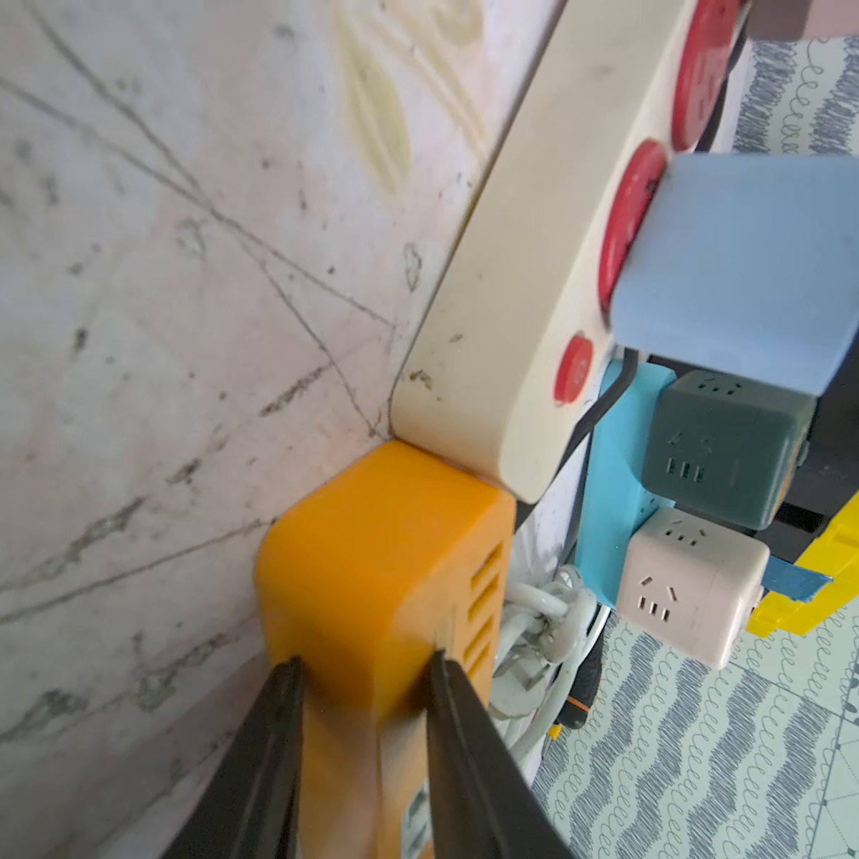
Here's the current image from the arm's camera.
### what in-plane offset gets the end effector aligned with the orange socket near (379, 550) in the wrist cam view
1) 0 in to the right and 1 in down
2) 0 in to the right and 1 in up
2)

